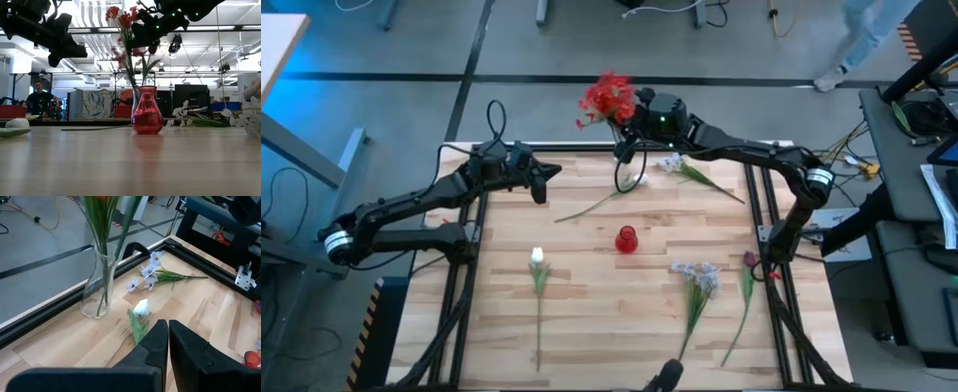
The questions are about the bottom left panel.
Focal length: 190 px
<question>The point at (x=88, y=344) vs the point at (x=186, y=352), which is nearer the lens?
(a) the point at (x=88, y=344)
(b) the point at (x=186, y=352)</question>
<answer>(b)</answer>
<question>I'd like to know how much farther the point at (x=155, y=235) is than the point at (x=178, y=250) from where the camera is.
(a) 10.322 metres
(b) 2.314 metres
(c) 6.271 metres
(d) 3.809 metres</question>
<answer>(b)</answer>
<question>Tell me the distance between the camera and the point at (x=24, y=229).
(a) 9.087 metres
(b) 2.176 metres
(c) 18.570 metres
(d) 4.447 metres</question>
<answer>(b)</answer>
